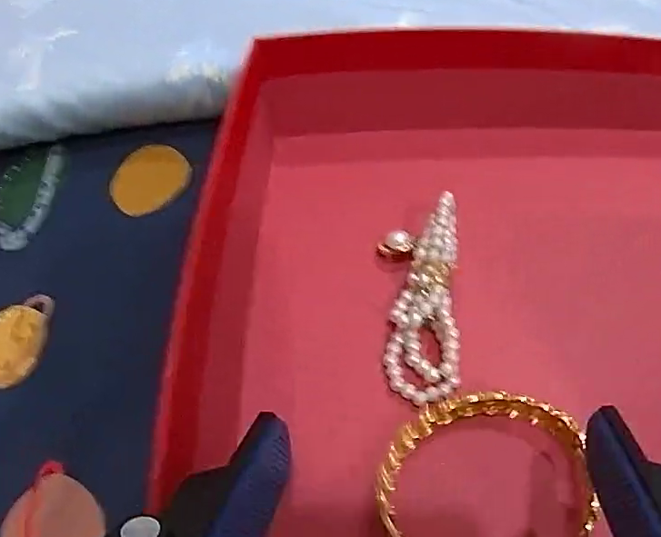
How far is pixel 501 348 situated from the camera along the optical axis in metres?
0.162

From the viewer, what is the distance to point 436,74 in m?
0.202

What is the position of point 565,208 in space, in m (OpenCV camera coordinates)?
(0.085, -0.022, 0.191)

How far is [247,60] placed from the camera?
0.186 metres

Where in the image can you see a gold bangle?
[485,498]

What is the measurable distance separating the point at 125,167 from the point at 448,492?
0.605 feet

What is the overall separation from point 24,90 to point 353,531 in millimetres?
227

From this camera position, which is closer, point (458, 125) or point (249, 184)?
point (249, 184)

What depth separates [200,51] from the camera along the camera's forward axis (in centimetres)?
22.0

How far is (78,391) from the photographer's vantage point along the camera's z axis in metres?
0.171

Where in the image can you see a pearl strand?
(425,316)

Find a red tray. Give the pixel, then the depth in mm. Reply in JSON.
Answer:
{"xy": [525, 57], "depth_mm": 193}

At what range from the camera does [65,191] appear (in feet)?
0.754

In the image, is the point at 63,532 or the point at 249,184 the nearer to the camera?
the point at 63,532

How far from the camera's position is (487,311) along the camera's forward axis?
0.170 meters

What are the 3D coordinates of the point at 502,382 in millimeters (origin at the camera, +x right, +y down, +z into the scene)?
(49, 33, 155)

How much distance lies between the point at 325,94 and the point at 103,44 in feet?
0.380

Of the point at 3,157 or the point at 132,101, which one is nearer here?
the point at 132,101

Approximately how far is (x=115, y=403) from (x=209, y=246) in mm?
65

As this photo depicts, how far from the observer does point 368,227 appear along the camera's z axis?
0.640 ft
